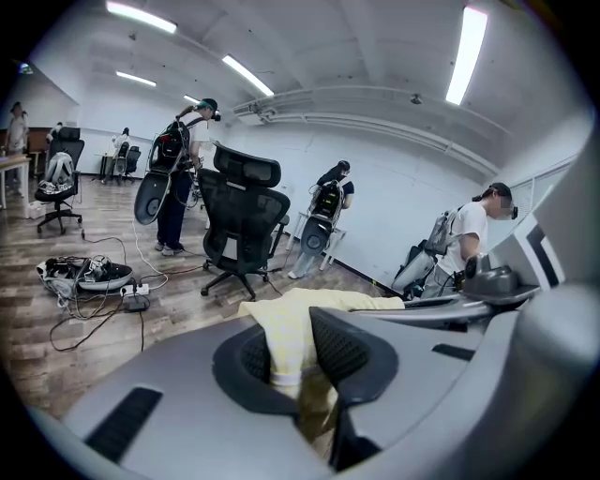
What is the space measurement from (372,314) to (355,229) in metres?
2.733

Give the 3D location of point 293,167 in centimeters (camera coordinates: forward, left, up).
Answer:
(319.8, 12.8, 175.7)

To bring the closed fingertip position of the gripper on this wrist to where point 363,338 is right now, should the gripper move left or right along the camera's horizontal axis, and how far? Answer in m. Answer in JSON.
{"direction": "right", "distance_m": 0.026}

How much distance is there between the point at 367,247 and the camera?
8.271 feet

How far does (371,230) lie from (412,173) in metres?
1.303

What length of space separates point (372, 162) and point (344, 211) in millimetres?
1116

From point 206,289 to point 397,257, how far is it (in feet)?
9.240

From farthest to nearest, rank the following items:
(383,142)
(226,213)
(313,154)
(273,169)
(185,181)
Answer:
(313,154)
(383,142)
(185,181)
(226,213)
(273,169)

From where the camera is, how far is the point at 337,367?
0.243 feet

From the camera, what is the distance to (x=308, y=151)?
298.4 centimetres

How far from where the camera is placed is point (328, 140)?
2.728 m

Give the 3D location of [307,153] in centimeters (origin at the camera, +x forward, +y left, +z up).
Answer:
(299.3, -20.5, 202.3)

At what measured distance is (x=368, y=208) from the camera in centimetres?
246.1

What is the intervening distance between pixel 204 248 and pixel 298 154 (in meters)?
3.163

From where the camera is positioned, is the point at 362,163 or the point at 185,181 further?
the point at 362,163

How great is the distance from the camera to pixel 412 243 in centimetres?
211.8

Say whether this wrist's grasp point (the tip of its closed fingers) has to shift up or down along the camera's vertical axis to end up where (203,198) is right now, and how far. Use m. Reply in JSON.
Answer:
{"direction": "up", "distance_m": 0.284}

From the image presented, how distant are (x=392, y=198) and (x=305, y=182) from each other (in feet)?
6.065

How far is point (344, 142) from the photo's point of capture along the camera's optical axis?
2566mm

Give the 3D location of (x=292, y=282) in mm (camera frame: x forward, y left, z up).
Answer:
(1619, 84, -507)

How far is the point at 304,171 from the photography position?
307.3 cm

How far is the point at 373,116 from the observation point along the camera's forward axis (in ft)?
6.583

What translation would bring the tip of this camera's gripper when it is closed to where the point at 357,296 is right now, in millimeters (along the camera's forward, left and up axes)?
(22, -52, -5)

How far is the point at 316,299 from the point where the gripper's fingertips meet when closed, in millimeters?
14

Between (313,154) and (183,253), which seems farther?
(313,154)

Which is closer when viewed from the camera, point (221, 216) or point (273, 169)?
point (273, 169)

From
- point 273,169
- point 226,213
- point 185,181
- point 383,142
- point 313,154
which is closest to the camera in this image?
point 273,169
